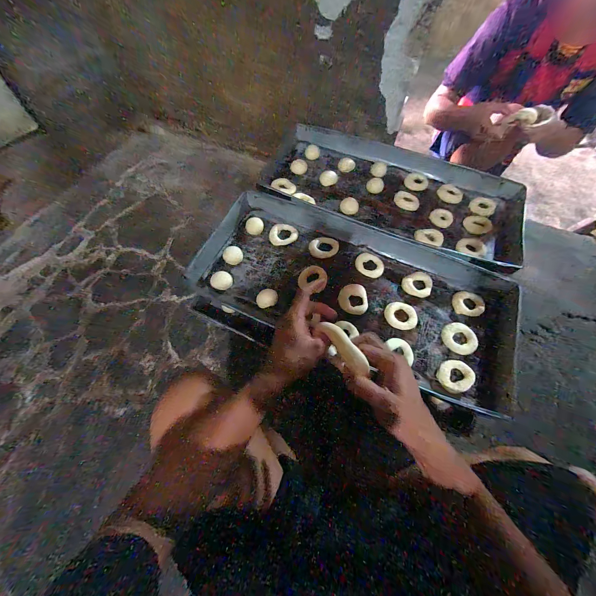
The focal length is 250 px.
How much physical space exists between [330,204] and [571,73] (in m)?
0.803

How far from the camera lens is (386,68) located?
0.781 meters

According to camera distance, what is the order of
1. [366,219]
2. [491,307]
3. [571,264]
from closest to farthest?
[491,307] → [366,219] → [571,264]

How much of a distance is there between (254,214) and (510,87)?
36.98 inches

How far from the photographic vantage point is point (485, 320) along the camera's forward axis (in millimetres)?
665

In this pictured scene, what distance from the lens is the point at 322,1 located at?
27.78 inches

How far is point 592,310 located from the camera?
100.7 centimetres

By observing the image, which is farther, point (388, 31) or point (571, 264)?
point (571, 264)

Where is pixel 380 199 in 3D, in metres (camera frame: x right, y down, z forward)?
(0.281, -0.335, 0.865)

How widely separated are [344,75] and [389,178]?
355 millimetres

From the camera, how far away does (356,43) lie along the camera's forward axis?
0.764 meters

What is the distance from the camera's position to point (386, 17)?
2.305 feet

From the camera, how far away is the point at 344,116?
90.9 centimetres

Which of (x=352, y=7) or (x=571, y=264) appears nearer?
(x=352, y=7)

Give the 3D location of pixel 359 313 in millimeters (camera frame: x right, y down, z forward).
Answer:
(162, 42, 673)

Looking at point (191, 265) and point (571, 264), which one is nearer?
point (191, 265)

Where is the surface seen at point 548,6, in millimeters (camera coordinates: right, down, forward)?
(712, -830, 722)

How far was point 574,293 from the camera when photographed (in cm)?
108.1

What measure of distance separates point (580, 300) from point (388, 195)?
95.4 cm

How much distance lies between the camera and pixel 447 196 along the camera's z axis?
881 mm

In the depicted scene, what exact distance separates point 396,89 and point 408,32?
0.428 feet

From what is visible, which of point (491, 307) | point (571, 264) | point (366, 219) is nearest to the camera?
point (491, 307)

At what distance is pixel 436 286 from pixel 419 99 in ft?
4.776
